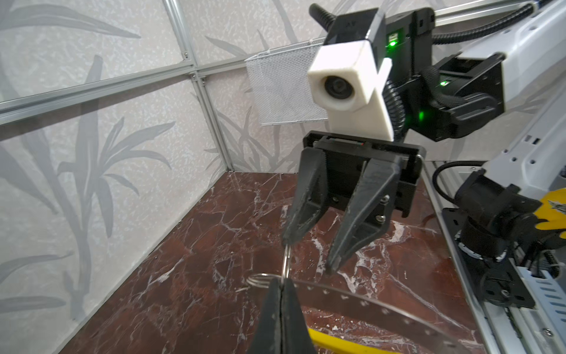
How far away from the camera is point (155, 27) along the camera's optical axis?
0.589 m

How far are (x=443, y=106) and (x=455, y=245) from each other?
1.092 ft

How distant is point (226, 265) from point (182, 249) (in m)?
0.156

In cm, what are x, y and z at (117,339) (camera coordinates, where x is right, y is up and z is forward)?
(-31.7, -29.4, 38.2)

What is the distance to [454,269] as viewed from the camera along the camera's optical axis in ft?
1.207

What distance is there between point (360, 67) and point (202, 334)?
452mm

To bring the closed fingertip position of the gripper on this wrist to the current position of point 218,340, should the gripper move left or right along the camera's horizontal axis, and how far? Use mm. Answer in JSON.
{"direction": "left", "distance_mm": 111}

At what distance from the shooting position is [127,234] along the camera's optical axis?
532mm

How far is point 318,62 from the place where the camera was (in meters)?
0.113

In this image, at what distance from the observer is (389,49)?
172mm

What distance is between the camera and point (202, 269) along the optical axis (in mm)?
474

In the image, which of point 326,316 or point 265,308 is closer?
point 265,308

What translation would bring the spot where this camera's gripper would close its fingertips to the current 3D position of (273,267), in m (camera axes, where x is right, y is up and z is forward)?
(-0.019, -0.139, 0.349)

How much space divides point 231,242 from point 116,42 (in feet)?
1.825

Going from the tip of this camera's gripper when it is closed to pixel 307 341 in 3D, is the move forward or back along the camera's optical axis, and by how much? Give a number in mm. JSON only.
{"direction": "back", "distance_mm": 34}

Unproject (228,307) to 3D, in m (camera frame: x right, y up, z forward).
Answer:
(-0.107, -0.241, 0.390)

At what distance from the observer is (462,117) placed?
195 mm

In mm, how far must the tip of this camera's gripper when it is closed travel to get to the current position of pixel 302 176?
88

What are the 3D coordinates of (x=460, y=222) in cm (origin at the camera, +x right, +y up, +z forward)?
(38.9, -9.3, 43.0)

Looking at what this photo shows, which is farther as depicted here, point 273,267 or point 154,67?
point 154,67

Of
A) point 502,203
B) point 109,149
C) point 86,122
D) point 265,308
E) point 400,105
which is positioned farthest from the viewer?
point 109,149

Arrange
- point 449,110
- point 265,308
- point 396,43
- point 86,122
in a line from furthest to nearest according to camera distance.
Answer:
1. point 86,122
2. point 449,110
3. point 396,43
4. point 265,308

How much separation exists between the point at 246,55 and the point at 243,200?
442 mm

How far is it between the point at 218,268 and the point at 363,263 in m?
0.323

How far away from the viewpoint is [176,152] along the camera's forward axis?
67.2 centimetres

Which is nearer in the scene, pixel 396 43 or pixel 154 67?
pixel 396 43

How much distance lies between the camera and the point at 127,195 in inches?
20.96
